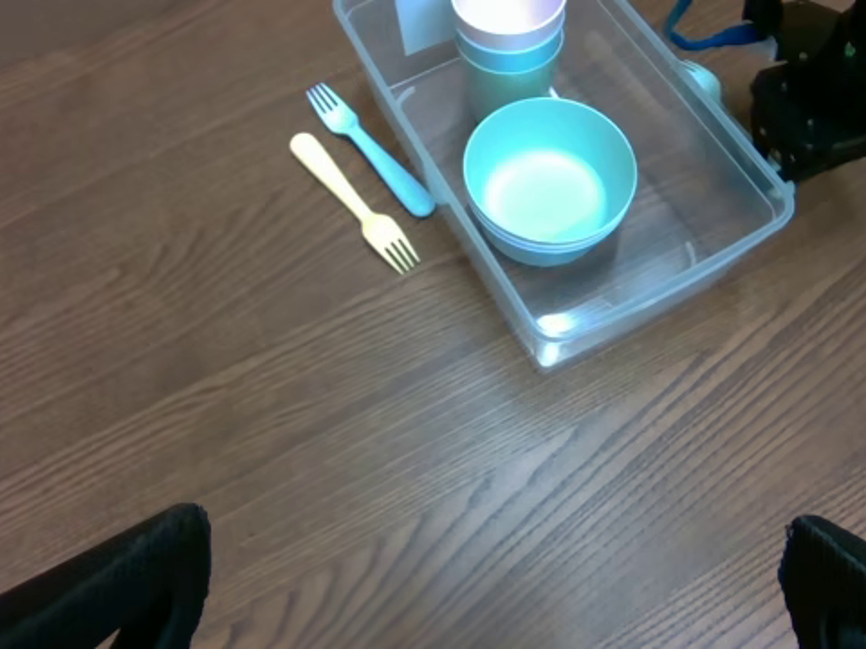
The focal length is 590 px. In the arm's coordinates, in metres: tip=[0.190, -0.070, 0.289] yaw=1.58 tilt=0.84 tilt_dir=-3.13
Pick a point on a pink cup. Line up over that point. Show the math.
Pink cup: at (509, 26)
Going straight down, the gripper lands at: (496, 552)
Gap right in the picture ~ 0.006 m
Gap up in the picture ~ 0.317 m
Picture right, in the arm's axes = (cos(yaw), sin(yaw)) = (cos(1.58), sin(1.58)) = (-0.009, 1.000)
Picture up, in the arm's axes = (-sin(yaw), cos(yaw)) = (-1.000, -0.009)
Move = gap right * picture right + gap up * picture up = 0.006 * (-0.009, 1.000) + 0.317 * (-1.000, -0.009) = (-0.317, 0.003) m
New position = tip + move = (0.190, -0.070) + (-0.317, 0.003) = (-0.127, -0.067) m
Distance to move = sqrt((-0.317)**2 + 0.003**2) = 0.317 m
Lined up to begin with (within 0.02 m)? 0.317 >= 0.02, so no
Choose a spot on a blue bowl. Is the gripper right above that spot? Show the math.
Blue bowl: at (551, 161)
Going straight down, the gripper lands at: (496, 552)
Gap right in the picture ~ 0.040 m
Gap up in the picture ~ 0.285 m
Picture right, in the arm's axes = (cos(yaw), sin(yaw)) = (cos(1.58), sin(1.58)) = (-0.009, 1.000)
Picture up, in the arm's axes = (-sin(yaw), cos(yaw)) = (-1.000, -0.009)
Move = gap right * picture right + gap up * picture up = 0.040 * (-0.009, 1.000) + 0.285 * (-1.000, -0.009) = (-0.285, 0.037) m
New position = tip + move = (0.190, -0.070) + (-0.285, 0.037) = (-0.095, -0.033) m
Distance to move = sqrt((-0.285)**2 + 0.037**2) = 0.287 m
Lined up (within 0.02 m)? 0.287 >= 0.02, so no
